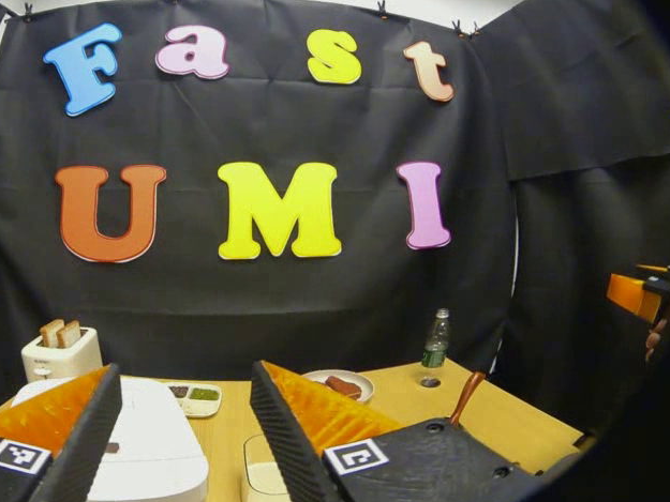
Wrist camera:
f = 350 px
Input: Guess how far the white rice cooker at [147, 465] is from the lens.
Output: It's about 24.1 centimeters away.
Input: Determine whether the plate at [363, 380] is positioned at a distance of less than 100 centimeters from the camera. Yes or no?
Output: yes
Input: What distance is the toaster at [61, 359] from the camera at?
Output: It's 44.4 centimeters away.
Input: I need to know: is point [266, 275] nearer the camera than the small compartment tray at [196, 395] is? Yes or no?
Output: no
